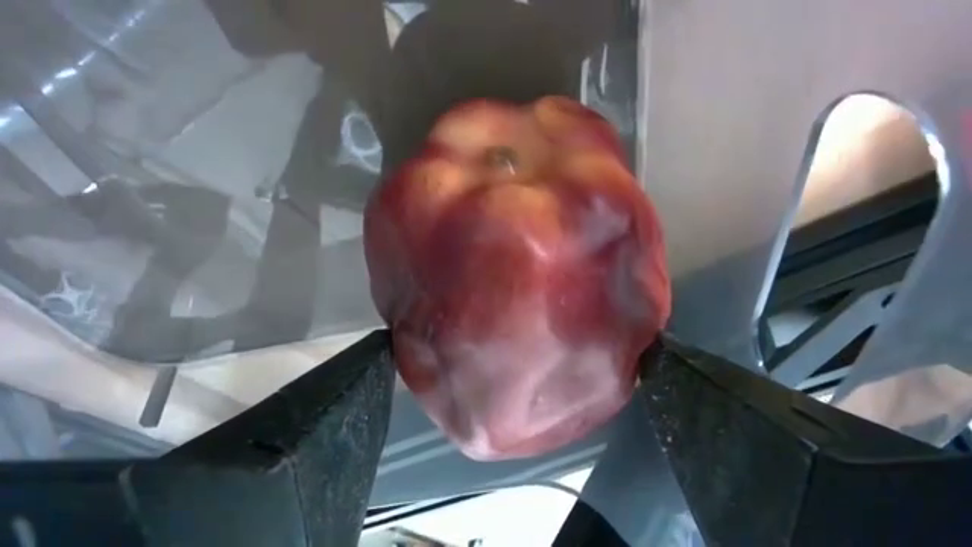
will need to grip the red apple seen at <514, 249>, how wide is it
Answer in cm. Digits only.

5.7

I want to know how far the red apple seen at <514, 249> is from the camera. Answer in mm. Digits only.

84

